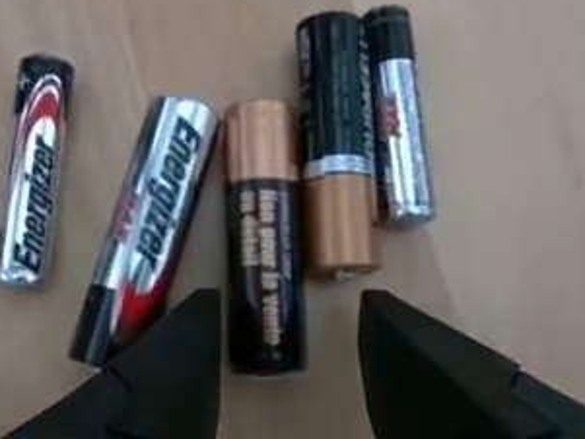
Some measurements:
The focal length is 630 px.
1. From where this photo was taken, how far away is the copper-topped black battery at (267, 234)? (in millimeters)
106 millimeters
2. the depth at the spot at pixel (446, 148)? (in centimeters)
12.7 centimeters
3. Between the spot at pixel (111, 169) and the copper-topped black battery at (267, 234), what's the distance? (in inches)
1.3 inches
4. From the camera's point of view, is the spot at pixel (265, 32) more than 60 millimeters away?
Yes
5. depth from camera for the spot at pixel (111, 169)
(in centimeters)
11.6 centimeters
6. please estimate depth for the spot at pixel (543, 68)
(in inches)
5.3 inches
